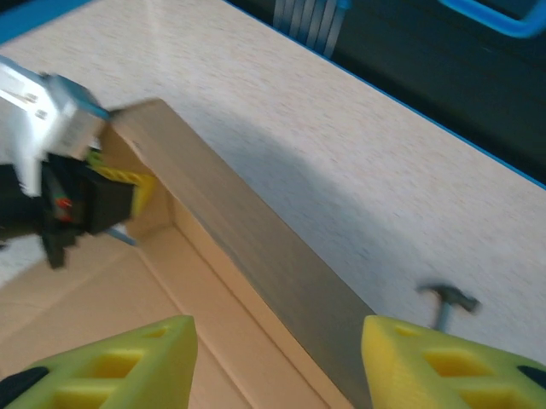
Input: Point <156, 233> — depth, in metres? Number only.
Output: 0.373
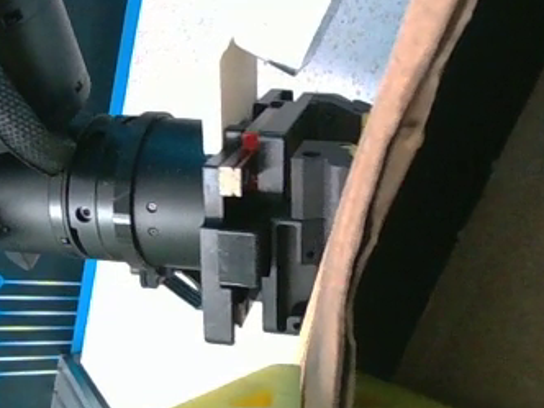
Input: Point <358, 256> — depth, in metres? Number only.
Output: 0.062
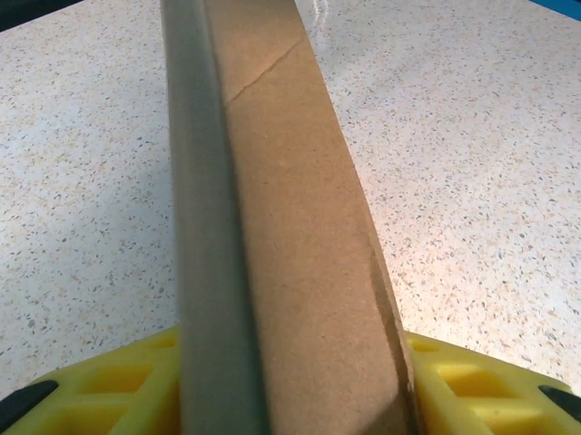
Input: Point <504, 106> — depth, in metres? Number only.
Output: 0.351
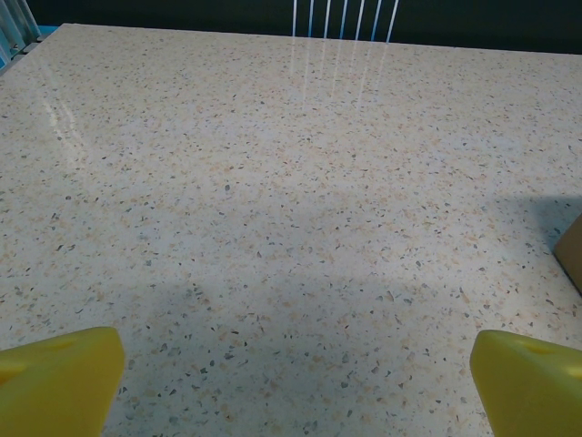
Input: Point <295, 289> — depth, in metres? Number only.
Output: 0.186
